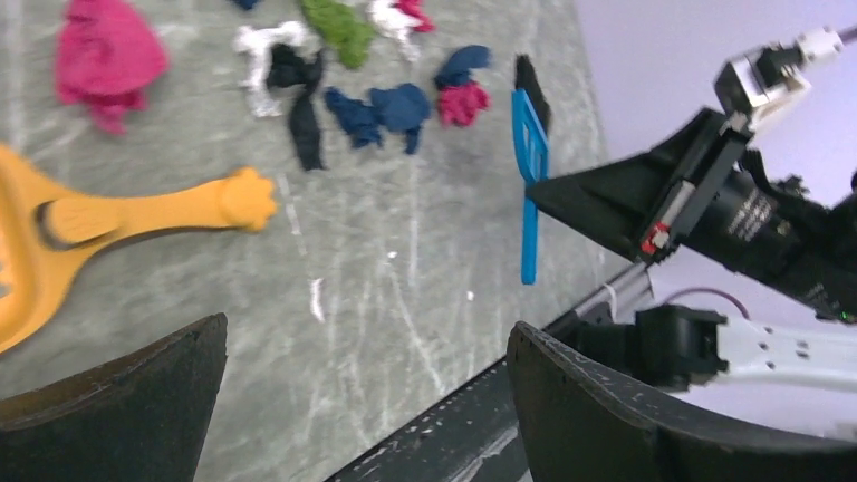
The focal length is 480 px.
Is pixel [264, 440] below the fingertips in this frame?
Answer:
Yes.
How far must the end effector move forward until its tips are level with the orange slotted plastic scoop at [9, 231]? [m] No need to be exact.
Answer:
To be level with the orange slotted plastic scoop at [9, 231], the gripper must still advance 0.07 m.
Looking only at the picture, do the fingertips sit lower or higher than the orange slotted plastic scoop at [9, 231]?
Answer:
In the picture, the fingertips appear lower than the orange slotted plastic scoop at [9, 231].
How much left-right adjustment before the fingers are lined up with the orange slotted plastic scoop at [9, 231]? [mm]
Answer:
Compared with the fingertips, the orange slotted plastic scoop at [9, 231] sits off to the side by 169 mm left.
